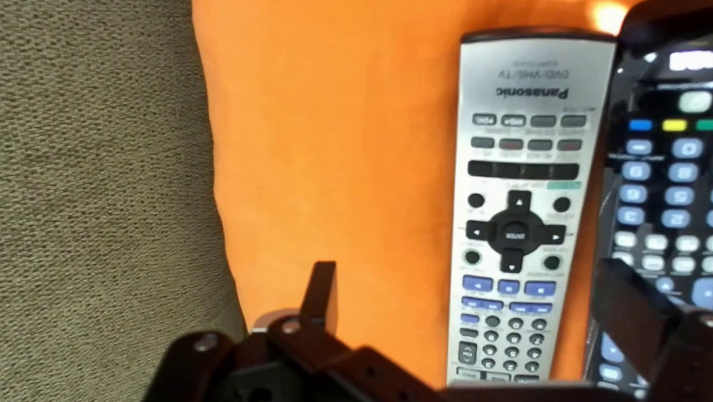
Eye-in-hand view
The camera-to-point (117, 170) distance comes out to 11 inches.
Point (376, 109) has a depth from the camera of 8 inches.
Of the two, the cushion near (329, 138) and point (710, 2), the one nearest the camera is point (710, 2).
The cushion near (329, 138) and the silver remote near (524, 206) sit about 3 inches from each other.
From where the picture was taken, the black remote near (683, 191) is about 6 inches away.
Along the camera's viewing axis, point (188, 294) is 14 inches out.
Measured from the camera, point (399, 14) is 7 inches away.
